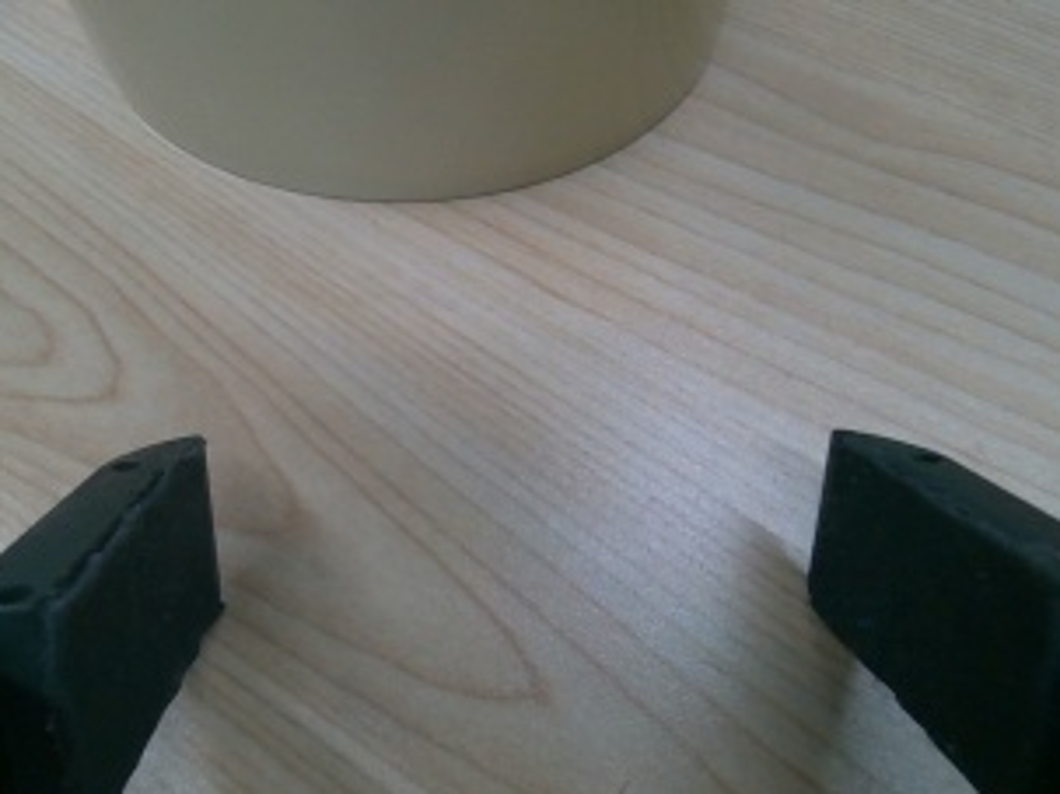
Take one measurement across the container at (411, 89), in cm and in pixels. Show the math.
Actual size: about 10.5 cm
Edge pixels: (127, 101), (683, 101)
Apparent size = 683 - 127 = 556 px
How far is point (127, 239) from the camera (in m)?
0.131
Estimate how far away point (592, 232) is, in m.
0.132
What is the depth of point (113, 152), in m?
0.142
